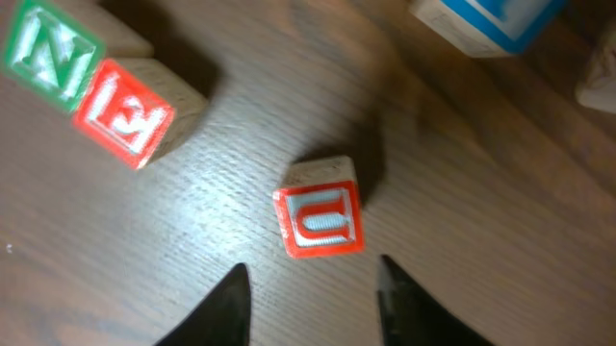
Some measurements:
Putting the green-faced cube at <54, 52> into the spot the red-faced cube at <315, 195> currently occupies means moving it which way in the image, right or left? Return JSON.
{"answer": "right"}
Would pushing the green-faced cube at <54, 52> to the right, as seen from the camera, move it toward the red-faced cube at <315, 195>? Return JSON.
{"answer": "yes"}
